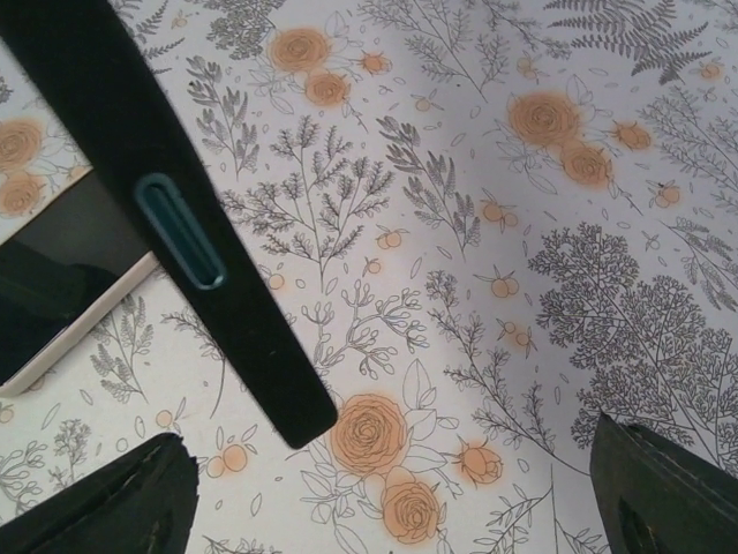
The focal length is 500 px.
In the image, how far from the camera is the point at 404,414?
0.246m

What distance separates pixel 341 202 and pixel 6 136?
0.225m

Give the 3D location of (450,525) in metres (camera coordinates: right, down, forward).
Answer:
(0.038, 0.115, 0.225)

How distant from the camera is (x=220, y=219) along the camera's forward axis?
0.075 m

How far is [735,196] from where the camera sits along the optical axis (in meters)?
0.281

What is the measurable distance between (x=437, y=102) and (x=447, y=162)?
0.047m

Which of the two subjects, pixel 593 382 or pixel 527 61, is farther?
pixel 527 61

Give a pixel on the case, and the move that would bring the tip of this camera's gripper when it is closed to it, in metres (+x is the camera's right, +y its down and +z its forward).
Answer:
[75,335], offset (-0.159, -0.004, 0.170)

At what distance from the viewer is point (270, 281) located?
0.279m

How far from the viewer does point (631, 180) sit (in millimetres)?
290

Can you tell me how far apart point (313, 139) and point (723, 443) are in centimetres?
28.0

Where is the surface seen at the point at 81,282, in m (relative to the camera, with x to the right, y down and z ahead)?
(-0.154, 0.003, 0.272)

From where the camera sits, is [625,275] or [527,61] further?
[527,61]

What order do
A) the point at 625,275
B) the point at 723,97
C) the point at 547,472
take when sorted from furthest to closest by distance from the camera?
the point at 723,97 → the point at 625,275 → the point at 547,472

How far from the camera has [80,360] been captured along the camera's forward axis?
0.267m

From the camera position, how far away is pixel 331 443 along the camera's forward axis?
0.243 meters

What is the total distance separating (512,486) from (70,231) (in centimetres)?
27.1

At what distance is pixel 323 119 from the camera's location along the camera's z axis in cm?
32.0
